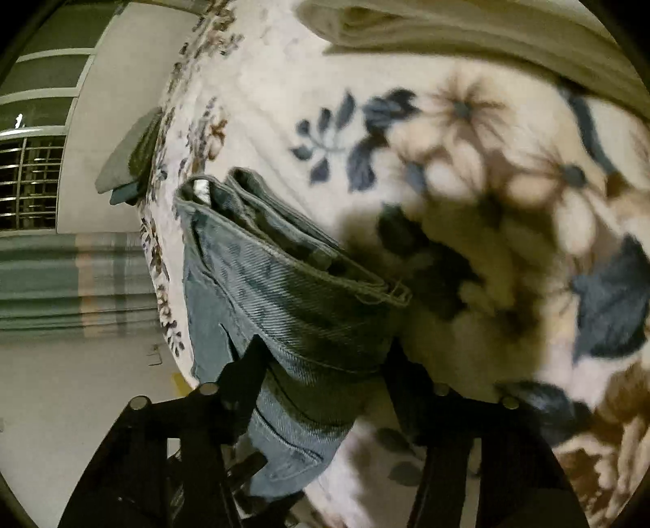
Give a pixel on the jeans, and its distance along the optical axis in inches. It may not be in the frame, in which case answer "n/a". Answer: (293, 293), 4.1 in
How far is the point at (330, 204) from where the picture was taken? Answer: The camera is 5.6 in from the point at (330, 204).
Find any blanket and give the pixel. It may not be in the frame, in which case answer "n/a". Answer: (447, 142)
Measure the point at (502, 309) to the point at (139, 200), straight line. Answer: ~40.7 in
